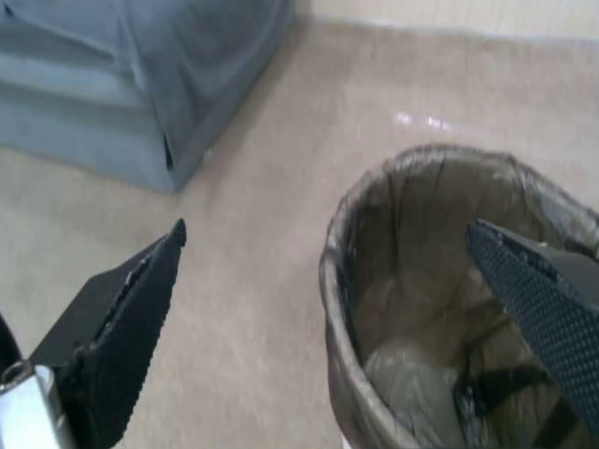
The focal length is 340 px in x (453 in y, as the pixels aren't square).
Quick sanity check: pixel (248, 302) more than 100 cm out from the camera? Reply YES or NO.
NO.

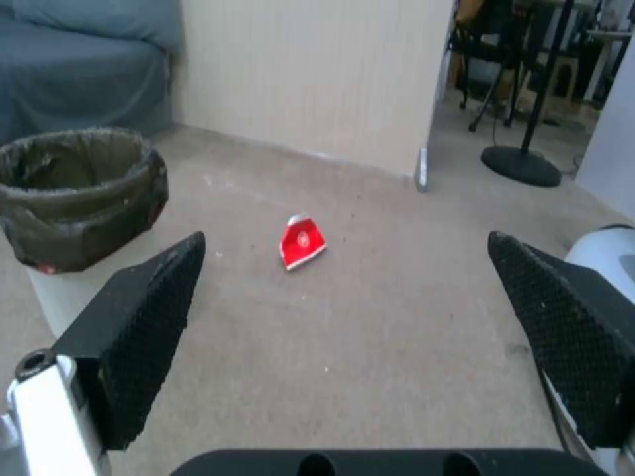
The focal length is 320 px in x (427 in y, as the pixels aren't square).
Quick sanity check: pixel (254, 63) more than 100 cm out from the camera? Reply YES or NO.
YES.

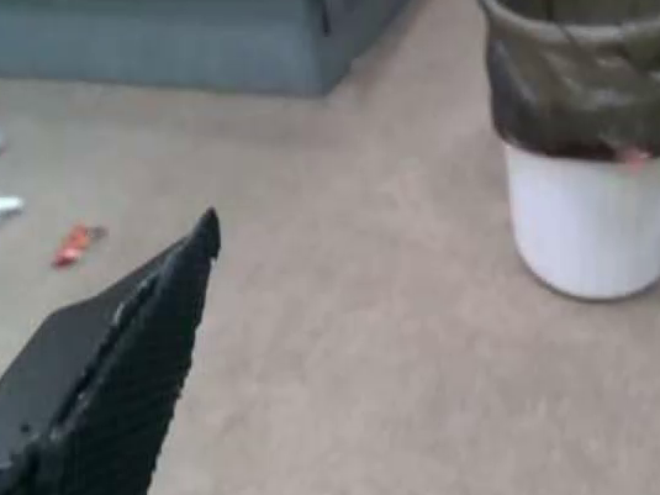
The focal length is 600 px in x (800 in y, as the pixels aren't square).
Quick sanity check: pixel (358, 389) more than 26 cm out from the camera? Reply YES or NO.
YES.

